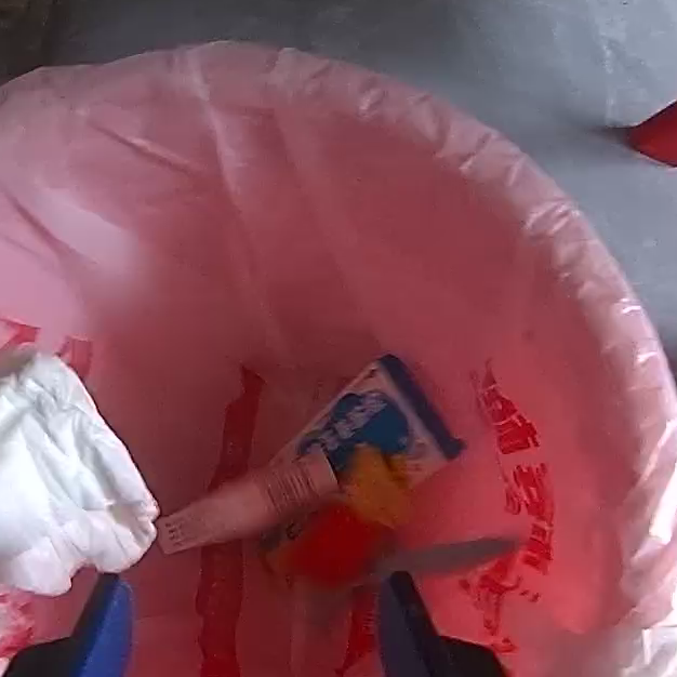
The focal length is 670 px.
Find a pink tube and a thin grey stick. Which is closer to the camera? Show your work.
Pink tube: pixel (251, 502), depth: about 31.7 cm
Thin grey stick: pixel (460, 551), depth: about 25.3 cm
Compare the depths: 25.3 < 31.7
Closer: thin grey stick
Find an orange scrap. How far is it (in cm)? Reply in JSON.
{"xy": [374, 481], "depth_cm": 33.1}
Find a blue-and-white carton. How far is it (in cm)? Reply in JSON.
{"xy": [374, 422], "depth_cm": 32.5}
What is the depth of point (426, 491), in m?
0.310
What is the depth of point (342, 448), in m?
0.344
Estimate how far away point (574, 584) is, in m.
0.144
